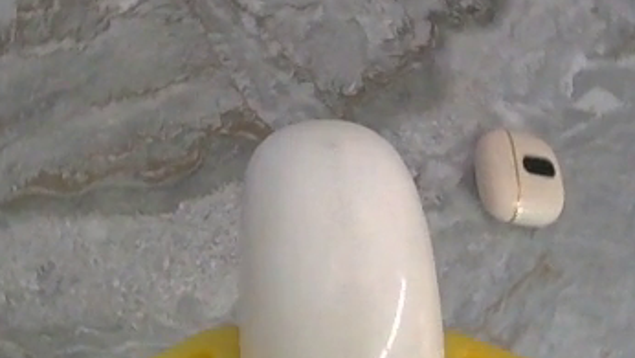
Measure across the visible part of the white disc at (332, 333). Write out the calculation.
Actual size: about 1.9 cm
Opposite edges: (241, 342), (441, 323)
Apparent size = sqrt((441 - 241)^2 + (342 - 323)^2) = 201 px
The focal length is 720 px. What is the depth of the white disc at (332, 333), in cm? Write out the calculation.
Distance from the camera = focal length * actual size / apparent size = 720 * 1.9 / 201 = 6.8 cm
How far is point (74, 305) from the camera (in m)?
0.299
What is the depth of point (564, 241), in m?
0.378
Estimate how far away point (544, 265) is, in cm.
36.6
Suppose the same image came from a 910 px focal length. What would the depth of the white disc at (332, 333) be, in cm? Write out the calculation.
Distance from the camera = focal length * actual size / apparent size = 910 * 1.9 / 201 = 8.6 cm
